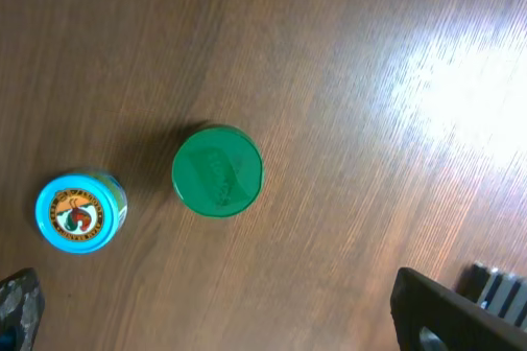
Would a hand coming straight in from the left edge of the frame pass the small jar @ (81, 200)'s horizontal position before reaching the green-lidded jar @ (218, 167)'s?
yes

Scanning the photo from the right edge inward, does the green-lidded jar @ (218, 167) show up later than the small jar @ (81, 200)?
no

